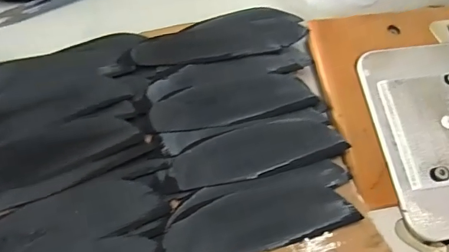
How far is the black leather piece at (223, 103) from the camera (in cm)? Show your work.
Edges: (148, 117), (310, 89)
Physical size ≈ 14.4 cm
Apparent size = √((310 - 148)² + (117 - 89)²) = 164 px
Focal length ≈ 430 px
Distance = focal length · physical size / apparent size = 430 · 14.4 / 164 = 37.8 cm
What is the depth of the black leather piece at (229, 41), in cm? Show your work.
Edges: (130, 53), (305, 28)
Physical size ≈ 17.7 cm
Apparent size = √((305 - 130)² + (53 - 28)²) = 177 px
Distance = focal length · physical size / apparent size = 430 · 17.7 / 177 = 43.0 cm
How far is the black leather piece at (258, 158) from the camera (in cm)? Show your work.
Edges: (168, 176), (337, 131)
Physical size ≈ 14.2 cm
Apparent size = √((337 - 168)² + (176 - 131)²) = 175 px
Distance = focal length · physical size / apparent size = 430 · 14.2 / 175 = 34.9 cm
